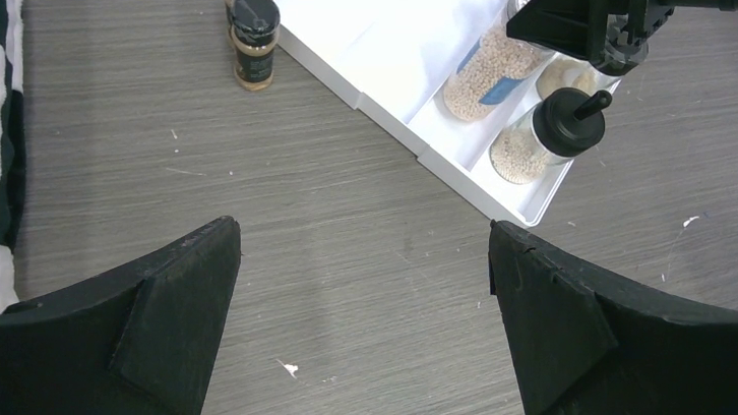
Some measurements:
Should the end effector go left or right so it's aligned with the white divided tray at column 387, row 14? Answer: Right
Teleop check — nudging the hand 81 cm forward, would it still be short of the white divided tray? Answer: No
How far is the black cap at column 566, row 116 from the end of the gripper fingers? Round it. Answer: Approx. 31 cm
